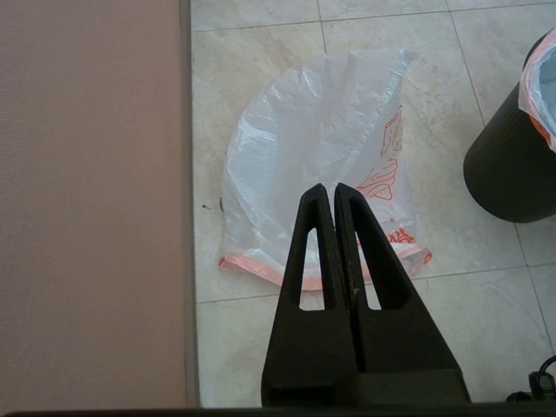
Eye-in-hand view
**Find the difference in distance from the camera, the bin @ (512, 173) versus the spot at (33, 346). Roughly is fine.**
Approximately 318 millimeters.

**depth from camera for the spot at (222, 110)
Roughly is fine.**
Approximately 834 millimeters.

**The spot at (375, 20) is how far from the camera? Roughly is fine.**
Approximately 918 millimeters.

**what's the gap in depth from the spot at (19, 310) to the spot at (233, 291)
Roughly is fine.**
Approximately 418 millimeters.

